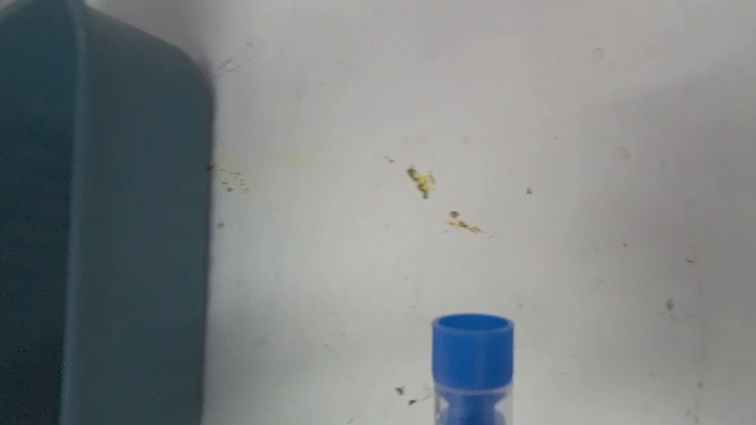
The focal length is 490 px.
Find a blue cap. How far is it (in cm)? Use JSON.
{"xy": [473, 339], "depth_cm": 8.5}
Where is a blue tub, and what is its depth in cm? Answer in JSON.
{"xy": [79, 205], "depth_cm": 20.5}
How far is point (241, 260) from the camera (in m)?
0.247
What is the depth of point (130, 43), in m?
0.227
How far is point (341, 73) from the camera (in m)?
0.219
